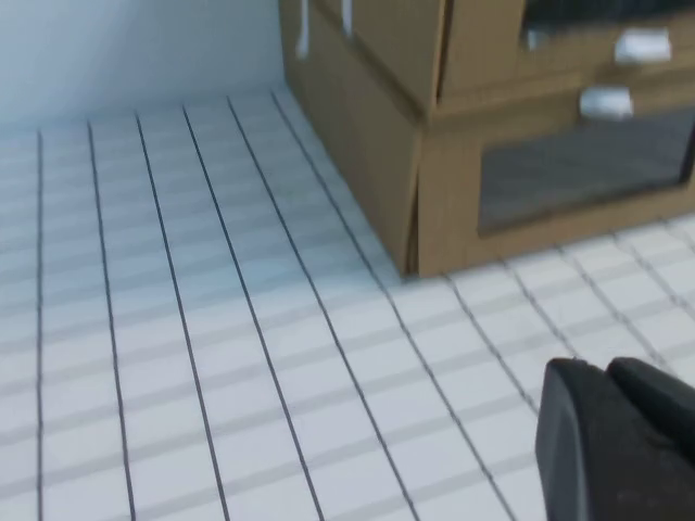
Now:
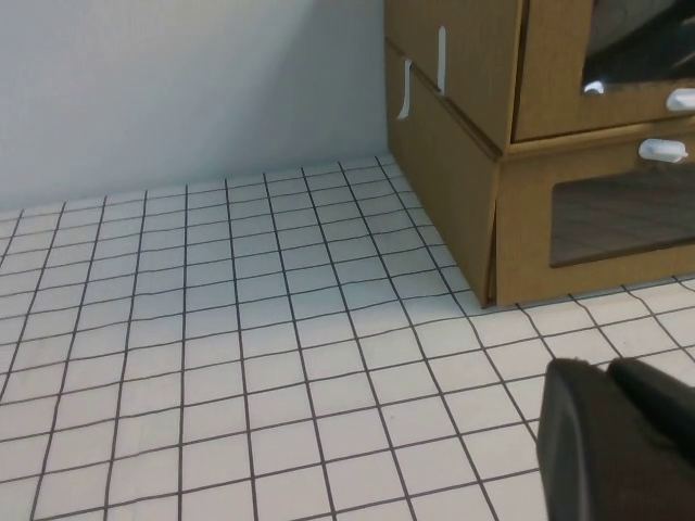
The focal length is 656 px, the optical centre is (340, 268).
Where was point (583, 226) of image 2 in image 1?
[513, 186]
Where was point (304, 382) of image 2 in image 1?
[199, 389]
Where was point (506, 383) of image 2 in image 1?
[433, 373]
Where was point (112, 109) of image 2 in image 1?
out of view
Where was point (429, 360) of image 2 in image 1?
[343, 347]
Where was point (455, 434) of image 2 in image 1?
[380, 444]
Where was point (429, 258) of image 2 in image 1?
[339, 221]
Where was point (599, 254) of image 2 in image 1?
[528, 216]
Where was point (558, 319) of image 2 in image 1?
[487, 291]
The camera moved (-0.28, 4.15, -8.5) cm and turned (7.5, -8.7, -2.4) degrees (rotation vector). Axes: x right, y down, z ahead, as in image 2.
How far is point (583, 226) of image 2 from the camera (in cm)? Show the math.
Same point in image 1: (513, 186)
Lens distortion: small
Corrected for the turn = (513, 186) rotated by (-7.5, 8.7, 2.4) degrees = (625, 280)
Parallax in y = 280 - 226 = 54 px
Pixels from centre = 280 - 268 = 12 px
Depth = (focal length * move down - pixels from centre * move ahead) / parallax = (656 * 4.15 - 12 * (-8.5)) / 54 = (2722.4 - (-102)) / 54 = 2824.4 / 54 = 52.3 cm
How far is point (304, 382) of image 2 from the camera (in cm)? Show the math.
Same point in image 1: (199, 389)
Lens distortion: small
Corrected for the turn = (199, 389) rotated by (-7.5, 8.7, 2.4) degrees = (291, 473)
Parallax in y = 473 - 382 = 91 px
Pixels from centre = 473 - 268 = 205 px
Depth = (focal length * move down - pixels from centre * move ahead) / parallax = (656 * 4.15 - 205 * (-8.5)) / 91 = (2722.4 - (-1742.5)) / 91 = 4464.9 / 91 = 49.1 cm
